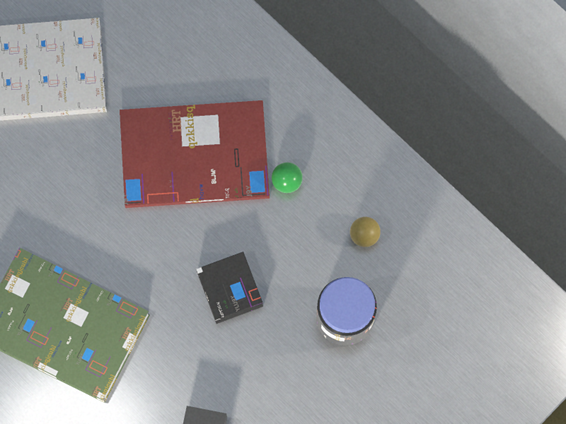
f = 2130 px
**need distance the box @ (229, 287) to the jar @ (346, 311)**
~0.18 m

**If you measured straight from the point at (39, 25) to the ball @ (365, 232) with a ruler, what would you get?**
~0.55 m

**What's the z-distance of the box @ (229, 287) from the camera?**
~2.96 m

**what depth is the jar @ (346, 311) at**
~2.87 m

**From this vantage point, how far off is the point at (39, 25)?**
~3.05 m

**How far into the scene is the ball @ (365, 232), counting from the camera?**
~2.97 m

